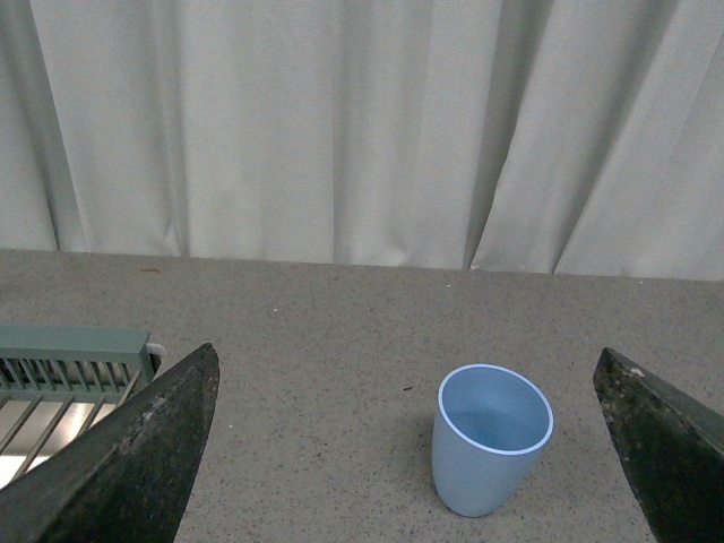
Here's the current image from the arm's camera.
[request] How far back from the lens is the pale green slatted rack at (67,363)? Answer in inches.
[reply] About 18.0 inches.
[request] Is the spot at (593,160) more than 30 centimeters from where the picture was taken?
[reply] Yes.
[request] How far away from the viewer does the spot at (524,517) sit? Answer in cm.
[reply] About 35.7 centimeters.
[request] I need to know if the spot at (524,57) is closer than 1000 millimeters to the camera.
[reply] Yes.
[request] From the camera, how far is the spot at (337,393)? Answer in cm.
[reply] About 45.0 centimeters.
